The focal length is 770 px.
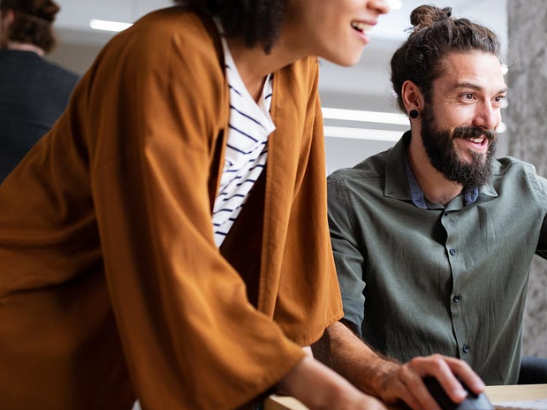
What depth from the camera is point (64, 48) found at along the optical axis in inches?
334

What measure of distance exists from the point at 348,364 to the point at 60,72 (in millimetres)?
1971

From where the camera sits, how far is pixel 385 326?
59.1 inches

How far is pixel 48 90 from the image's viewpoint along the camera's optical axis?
270 cm

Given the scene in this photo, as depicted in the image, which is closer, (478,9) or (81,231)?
(81,231)

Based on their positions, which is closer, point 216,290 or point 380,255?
point 216,290

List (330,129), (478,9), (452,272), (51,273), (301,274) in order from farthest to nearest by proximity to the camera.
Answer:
(330,129) → (478,9) → (452,272) → (301,274) → (51,273)

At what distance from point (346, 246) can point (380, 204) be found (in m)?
0.13

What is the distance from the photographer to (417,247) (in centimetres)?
152

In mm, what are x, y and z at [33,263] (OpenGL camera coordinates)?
(-314, -77, -1034)

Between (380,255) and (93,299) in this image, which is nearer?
(93,299)

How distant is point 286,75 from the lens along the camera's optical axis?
47.7 inches

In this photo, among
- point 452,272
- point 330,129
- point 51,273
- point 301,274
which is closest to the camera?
point 51,273

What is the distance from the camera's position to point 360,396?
2.52 feet

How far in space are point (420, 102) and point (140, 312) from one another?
3.43ft

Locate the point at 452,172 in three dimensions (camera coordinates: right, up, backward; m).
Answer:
(0.37, 0.07, -1.59)

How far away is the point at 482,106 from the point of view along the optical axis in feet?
5.48

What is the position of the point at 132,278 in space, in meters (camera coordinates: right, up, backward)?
(-0.16, -0.08, -0.90)

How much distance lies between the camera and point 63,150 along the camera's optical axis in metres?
1.06

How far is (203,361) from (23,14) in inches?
87.9

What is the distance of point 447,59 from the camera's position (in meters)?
1.69

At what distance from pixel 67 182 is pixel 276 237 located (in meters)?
0.31

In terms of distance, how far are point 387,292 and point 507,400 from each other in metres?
0.53
